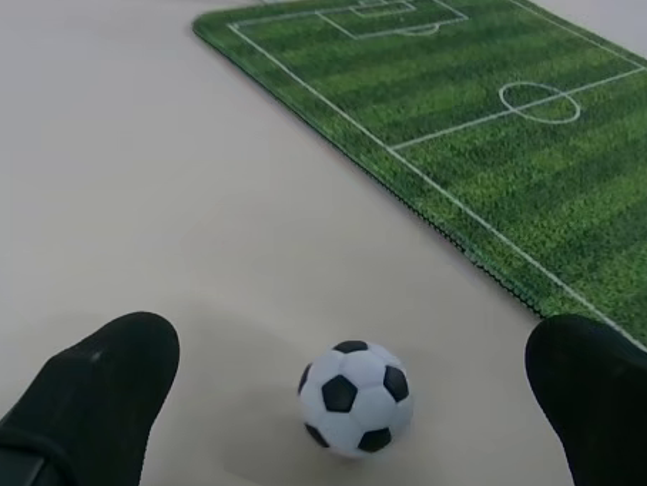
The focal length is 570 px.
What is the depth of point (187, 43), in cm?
24.5
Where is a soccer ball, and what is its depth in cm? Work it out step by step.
Position in the image: (352, 398)
Endpoints: (305, 424), (405, 374)
Apparent size = sqrt((405 - 305)**2 + (424 - 374)**2) = 112 px
Actual size ~ 2.2 cm
Depth = focal length * actual size / apparent size = 570 * 2.2 / 112 = 11.2 cm
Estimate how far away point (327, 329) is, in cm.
13.9
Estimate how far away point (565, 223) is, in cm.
17.9
